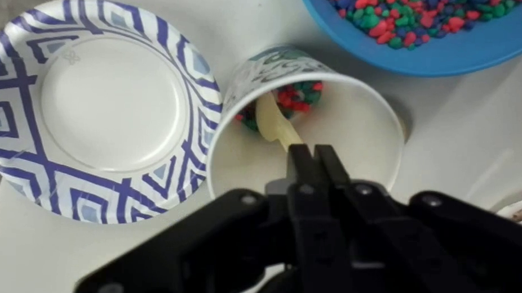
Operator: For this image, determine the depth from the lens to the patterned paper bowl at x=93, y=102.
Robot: 11.1 inches
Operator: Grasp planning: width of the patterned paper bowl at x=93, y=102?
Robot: 5.7 inches
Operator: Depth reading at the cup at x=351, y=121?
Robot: 9.5 inches
